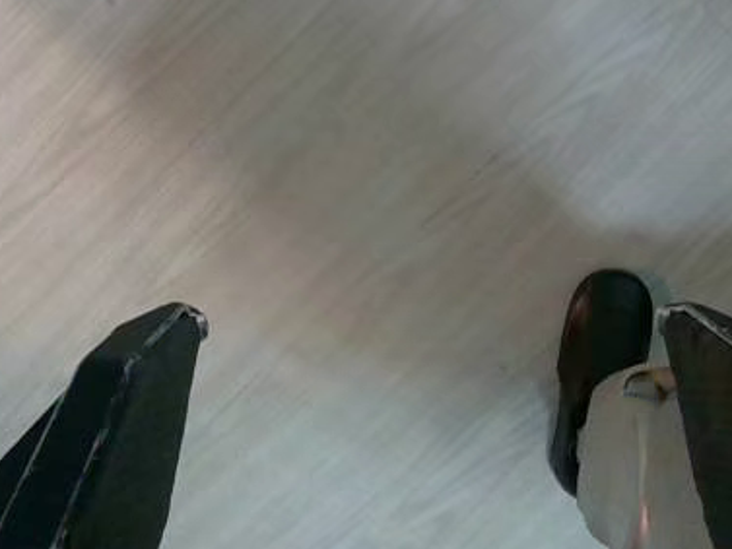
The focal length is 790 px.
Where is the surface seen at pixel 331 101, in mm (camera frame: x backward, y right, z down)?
(-635, -28, -141)

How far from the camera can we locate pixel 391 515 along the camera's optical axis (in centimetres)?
67.5

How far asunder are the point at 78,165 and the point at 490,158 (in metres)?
0.344

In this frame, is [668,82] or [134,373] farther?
[668,82]

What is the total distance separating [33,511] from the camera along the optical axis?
0.071m

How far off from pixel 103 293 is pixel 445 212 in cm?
29.7

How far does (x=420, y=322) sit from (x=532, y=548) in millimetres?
207

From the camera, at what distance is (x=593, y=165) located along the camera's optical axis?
615 mm

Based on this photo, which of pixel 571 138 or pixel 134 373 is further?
pixel 571 138

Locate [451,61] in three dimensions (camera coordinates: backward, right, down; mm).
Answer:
(-620, 68, -171)

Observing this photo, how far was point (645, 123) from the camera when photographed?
0.606 m

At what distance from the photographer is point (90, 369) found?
0.087m

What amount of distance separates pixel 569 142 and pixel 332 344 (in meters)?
0.251

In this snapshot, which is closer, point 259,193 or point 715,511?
point 715,511

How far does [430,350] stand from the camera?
2.132 ft

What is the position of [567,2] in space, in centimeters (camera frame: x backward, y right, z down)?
(-60.2, 15.8, -21.4)

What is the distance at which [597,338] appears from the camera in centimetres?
59.2

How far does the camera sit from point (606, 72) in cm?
60.5

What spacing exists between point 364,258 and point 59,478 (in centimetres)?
57.4

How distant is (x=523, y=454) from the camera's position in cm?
65.3

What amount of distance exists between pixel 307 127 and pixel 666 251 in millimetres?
303
